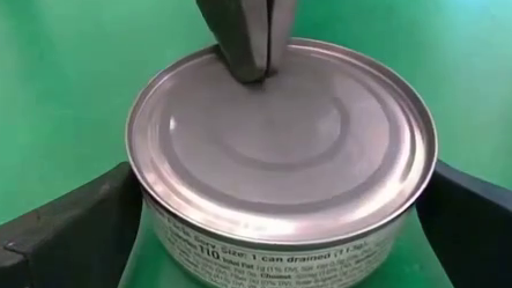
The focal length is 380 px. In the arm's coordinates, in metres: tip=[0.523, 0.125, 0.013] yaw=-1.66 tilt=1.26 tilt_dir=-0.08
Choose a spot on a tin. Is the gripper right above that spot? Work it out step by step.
Tin: at (287, 145)
Going straight down, the gripper lands at: (280, 176)
Gap right in the picture ≈ 0.001 m
Gap up in the picture ≈ -0.002 m
Picture right, in the arm's axes = (cos(yaw), sin(yaw)) = (cos(-1.66), sin(-1.66)) = (-0.089, -0.996)
Picture up, in the arm's axes = (-sin(yaw), cos(yaw)) = (0.996, -0.089)
Move = gap right × picture right + gap up × picture up = 0.001 × (-0.089, -0.996) + (-0.002) × (0.996, -0.089) = (-0.002, -0.001) m
Goal = tip + move = (0.523, 0.125) + (-0.002, -0.001) = (0.521, 0.124) m
Length of the move = √((-0.002)² + (-0.001)²) = 0.002 m
Lined up (within 0.02 m)? 0.002 < 0.02, so yes
